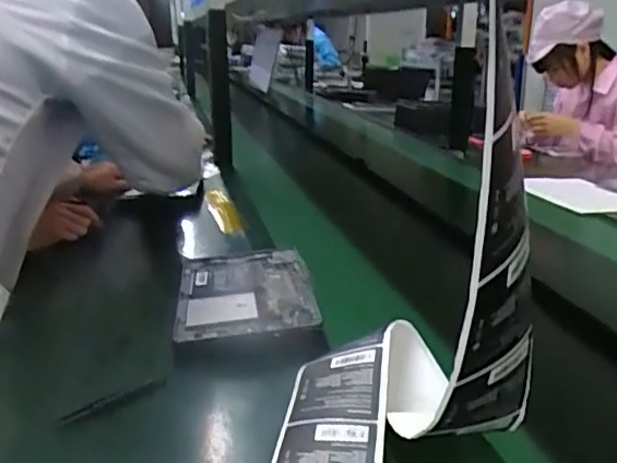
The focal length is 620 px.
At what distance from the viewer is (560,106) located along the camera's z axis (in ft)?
7.18

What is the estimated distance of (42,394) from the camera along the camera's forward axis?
75.4cm

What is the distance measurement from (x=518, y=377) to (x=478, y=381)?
4.9 centimetres

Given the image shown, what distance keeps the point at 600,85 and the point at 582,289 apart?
4.625ft

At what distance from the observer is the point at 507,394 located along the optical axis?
0.42 metres

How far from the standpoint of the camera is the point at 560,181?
1.57 m

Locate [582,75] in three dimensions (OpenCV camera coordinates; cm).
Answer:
(102.5, -58.2, 232.7)

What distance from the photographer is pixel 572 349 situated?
707 mm

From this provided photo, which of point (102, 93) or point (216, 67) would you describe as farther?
point (216, 67)

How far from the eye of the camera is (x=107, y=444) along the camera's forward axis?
28.79 inches

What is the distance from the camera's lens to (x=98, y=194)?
4.446ft

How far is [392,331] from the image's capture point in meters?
0.60

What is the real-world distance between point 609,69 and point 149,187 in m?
1.88

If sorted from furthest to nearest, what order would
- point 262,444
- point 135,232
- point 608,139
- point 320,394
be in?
point 608,139, point 135,232, point 262,444, point 320,394

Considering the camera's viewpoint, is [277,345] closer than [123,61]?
Yes

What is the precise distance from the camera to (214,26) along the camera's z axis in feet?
5.41

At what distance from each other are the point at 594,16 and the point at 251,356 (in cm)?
220.3

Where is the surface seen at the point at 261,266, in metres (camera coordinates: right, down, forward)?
(-0.067, 0.050, 0.882)

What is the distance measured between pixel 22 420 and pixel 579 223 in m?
1.02

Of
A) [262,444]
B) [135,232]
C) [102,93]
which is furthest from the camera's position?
[135,232]

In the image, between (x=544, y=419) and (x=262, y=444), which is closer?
(x=544, y=419)

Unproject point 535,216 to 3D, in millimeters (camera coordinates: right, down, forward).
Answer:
(450, -29, 1233)
